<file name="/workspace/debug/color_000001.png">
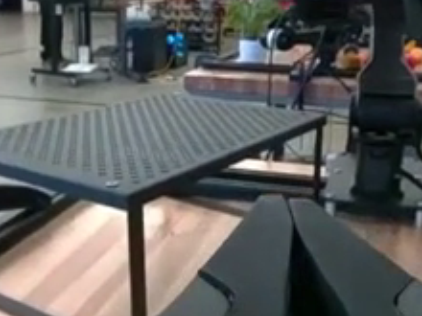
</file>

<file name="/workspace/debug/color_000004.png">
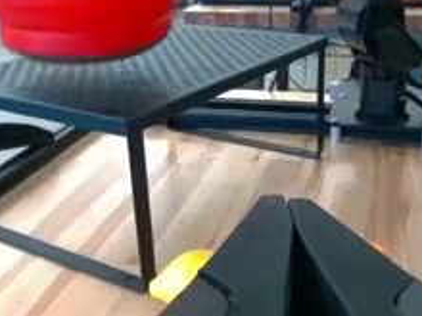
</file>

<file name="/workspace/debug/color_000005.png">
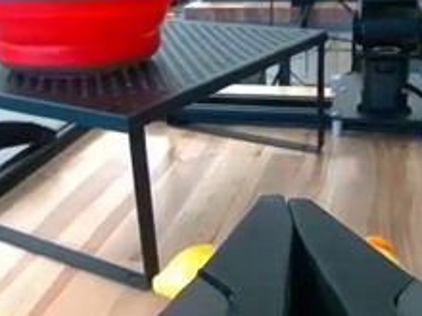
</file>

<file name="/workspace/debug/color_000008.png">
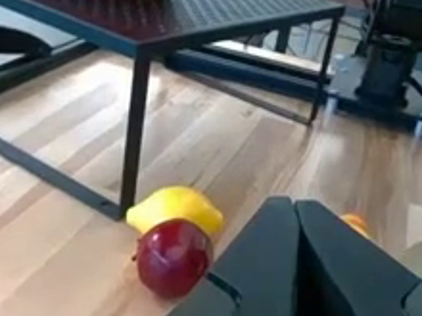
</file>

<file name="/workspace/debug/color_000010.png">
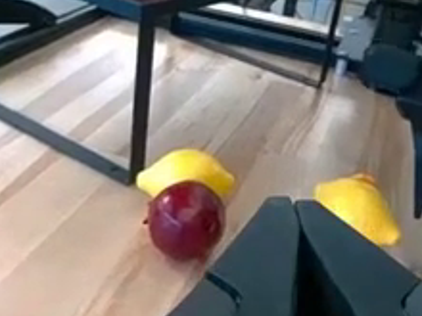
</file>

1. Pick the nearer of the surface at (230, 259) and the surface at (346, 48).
the surface at (230, 259)
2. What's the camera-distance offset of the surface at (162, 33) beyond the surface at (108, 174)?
0.347 m
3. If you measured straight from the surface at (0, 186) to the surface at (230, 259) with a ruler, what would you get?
0.386 m
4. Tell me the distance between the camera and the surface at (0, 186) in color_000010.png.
0.437 m
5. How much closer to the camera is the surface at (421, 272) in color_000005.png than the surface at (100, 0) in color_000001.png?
4.357 m
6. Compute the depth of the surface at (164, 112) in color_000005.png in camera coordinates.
0.439 m
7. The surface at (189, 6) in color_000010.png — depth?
0.426 m
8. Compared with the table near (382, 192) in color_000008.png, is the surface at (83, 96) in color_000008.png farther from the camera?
yes
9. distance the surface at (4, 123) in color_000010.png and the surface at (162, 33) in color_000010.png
0.340 m
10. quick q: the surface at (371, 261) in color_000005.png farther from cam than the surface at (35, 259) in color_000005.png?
no
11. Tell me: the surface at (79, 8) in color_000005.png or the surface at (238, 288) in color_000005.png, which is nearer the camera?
the surface at (238, 288) in color_000005.png
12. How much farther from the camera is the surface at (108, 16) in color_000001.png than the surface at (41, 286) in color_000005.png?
4.502 m
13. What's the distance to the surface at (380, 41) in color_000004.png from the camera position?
0.707 m
